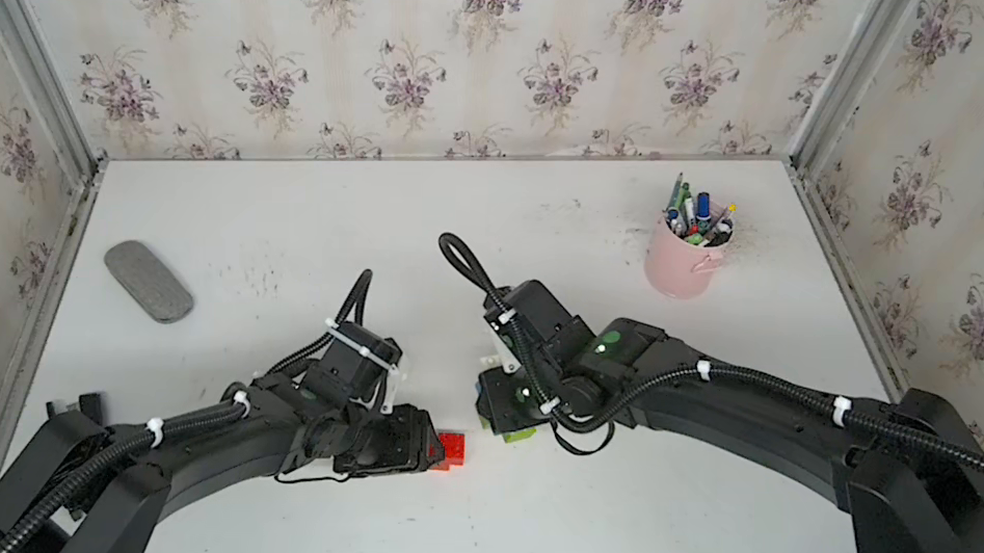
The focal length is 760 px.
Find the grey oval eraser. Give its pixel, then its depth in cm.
(131, 262), 105.4 cm
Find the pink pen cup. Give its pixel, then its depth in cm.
(675, 267), 99.5 cm
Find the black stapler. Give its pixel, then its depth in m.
(85, 403), 0.928 m
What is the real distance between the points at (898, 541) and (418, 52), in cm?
86.3
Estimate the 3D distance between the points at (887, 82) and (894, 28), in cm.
7.5
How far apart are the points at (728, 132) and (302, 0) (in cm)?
70.9
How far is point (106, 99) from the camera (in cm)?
115.8
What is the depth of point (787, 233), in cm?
113.9
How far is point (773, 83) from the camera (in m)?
1.167
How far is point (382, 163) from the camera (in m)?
1.251
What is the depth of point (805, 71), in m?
1.145
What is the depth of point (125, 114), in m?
1.181
